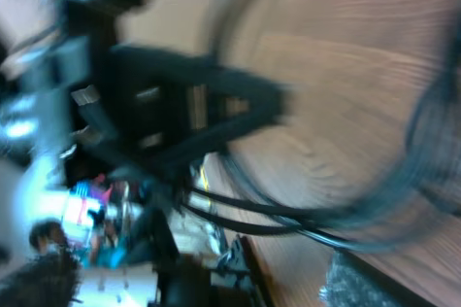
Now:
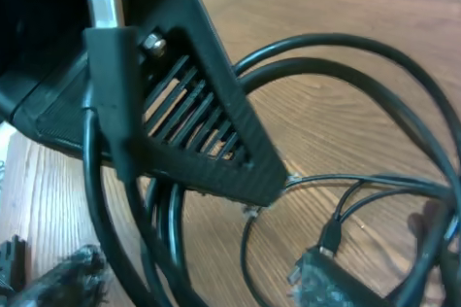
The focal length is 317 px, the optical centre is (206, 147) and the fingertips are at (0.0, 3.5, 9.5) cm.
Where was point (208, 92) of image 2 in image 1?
[202, 88]
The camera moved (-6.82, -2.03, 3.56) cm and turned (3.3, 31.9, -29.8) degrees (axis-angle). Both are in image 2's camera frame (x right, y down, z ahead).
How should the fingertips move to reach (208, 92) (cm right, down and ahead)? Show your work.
Same point in image 1: (202, 88)
Lens distortion: small
Corrected for the turn = (202, 88) rotated by (-3.3, -31.9, 29.8) degrees = (47, 56)
Parallax in x = 47 − 208 = -161 px
Pixels from centre = 47 − 206 = -159 px
Depth = (focal length × move right − pixels from centre × move ahead) ÷ parallax = (317 × (-6.82) − (-159) × 3.56) ÷ (-161) = (-2161.94 − (-566.04)) ÷ (-161) = -1595.9 ÷ (-161) = 9.9 cm
Right of the camera = (x − centre x) × depth ÷ focal length = (208 − 206) × 9.9 ÷ 317 = 0.1 cm
Down from the camera = (y − centre y) × depth ÷ focal length = (92 − 147) × 9.9 ÷ 317 = -1.7 cm
From the fingertips = (right, down, depth) − fingertips = (0.1, -1.7, 9.9) − (0.0, 3.5, 9.5) = (0.1, -5.2, 0.4) cm
Between the fingers? no
